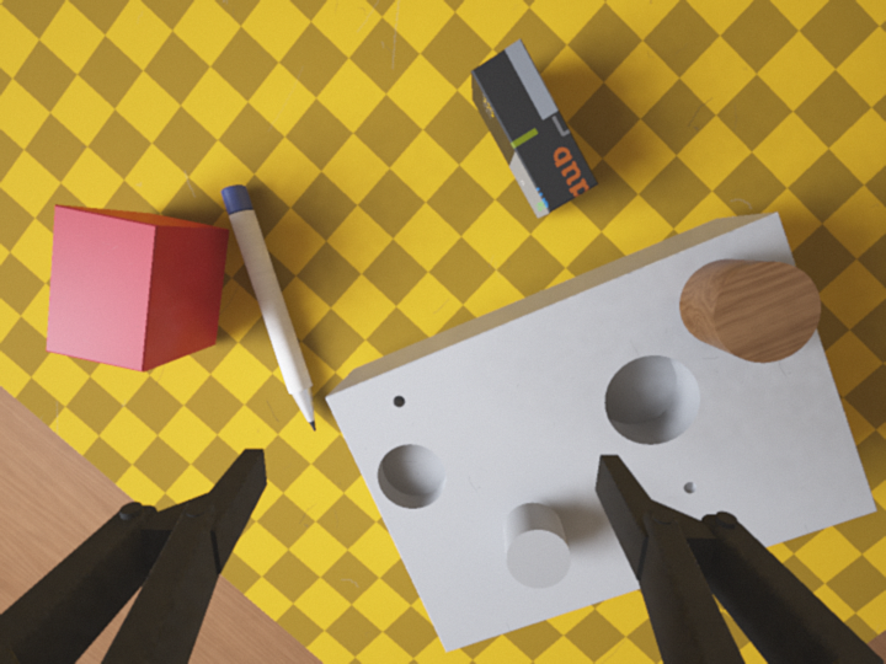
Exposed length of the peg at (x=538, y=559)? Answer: ~23 mm
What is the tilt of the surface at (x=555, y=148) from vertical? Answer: ~90 deg
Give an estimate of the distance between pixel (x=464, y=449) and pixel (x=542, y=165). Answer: ~128 mm
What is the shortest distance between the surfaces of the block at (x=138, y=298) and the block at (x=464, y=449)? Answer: ~78 mm
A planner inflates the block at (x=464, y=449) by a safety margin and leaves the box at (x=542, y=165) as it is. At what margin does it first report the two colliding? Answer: ~36 mm
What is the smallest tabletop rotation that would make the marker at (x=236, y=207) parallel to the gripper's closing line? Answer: ~73 deg
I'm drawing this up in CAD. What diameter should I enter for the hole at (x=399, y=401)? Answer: ~6 mm
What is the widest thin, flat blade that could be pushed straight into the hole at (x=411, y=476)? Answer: ~32 mm
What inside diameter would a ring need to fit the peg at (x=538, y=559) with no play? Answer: ~27 mm
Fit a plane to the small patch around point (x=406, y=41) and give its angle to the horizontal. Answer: ~0 deg
